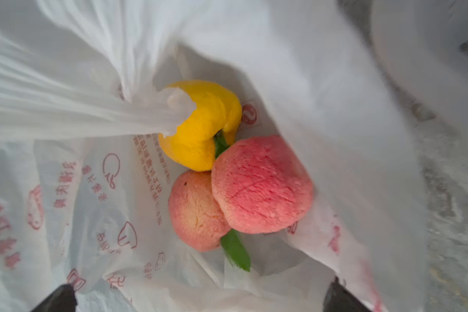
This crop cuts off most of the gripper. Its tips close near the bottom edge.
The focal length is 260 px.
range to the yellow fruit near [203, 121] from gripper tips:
10.3 cm
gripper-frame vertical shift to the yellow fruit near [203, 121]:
2.9 cm up
